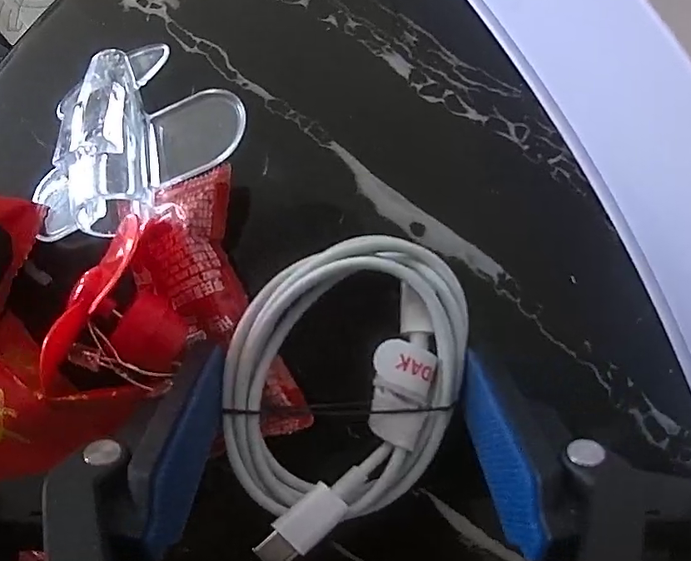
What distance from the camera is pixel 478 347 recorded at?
11.7cm

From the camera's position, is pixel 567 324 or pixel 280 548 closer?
pixel 280 548

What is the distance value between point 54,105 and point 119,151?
0.052 m

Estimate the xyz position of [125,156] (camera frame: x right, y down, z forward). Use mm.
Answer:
(-57, -31, 120)

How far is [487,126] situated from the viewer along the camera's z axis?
0.133 meters

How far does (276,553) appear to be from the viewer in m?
0.101

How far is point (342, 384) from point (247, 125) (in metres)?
0.075

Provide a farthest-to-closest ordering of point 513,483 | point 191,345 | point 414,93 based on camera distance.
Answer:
point 414,93 → point 191,345 → point 513,483

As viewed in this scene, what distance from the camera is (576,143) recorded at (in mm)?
127

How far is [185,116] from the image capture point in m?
0.138

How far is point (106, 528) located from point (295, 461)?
6.6cm

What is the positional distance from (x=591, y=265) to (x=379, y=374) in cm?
6.4

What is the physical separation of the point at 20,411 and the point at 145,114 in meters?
0.088

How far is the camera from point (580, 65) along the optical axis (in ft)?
0.352

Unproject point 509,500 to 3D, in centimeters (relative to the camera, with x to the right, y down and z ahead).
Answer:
(3.0, 4.1, 8.5)

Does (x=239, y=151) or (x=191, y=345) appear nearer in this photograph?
(x=191, y=345)

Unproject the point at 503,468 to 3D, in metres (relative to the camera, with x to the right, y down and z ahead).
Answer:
(0.029, 0.036, 0.089)

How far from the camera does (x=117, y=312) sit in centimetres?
11.2

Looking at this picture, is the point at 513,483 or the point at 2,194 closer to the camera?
the point at 513,483

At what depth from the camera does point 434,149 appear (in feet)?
0.437

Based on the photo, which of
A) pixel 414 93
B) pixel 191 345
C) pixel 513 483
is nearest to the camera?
pixel 513 483

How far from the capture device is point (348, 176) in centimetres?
13.4

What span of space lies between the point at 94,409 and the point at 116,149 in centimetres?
6.5
